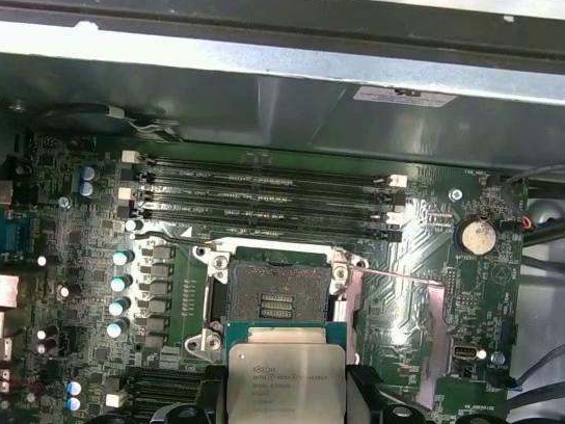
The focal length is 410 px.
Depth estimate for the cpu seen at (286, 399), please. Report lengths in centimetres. Close to 14.8 cm.
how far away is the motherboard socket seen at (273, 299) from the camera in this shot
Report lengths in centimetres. Somewhere near 24.0 cm.
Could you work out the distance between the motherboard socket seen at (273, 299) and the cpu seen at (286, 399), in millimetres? About 94 mm apart.
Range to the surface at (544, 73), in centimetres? Estimated at 9.7 cm.
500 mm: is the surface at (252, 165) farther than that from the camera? No.
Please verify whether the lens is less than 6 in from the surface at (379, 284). No.
